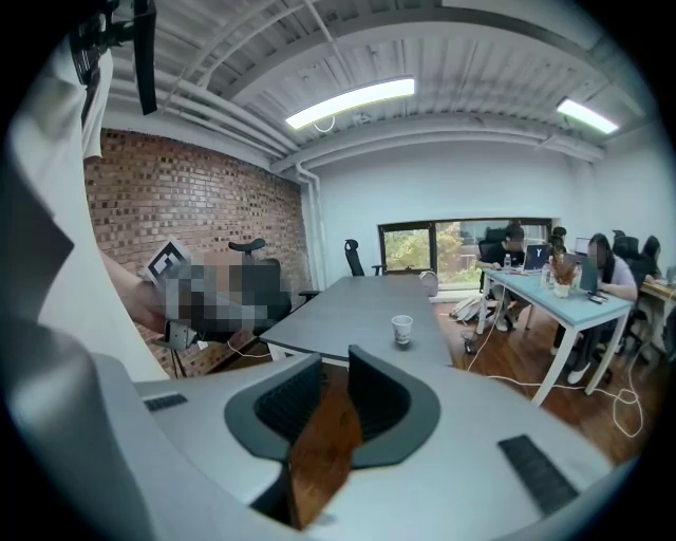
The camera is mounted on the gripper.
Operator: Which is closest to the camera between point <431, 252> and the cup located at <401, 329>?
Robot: the cup located at <401, 329>
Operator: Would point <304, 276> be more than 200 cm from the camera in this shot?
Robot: yes
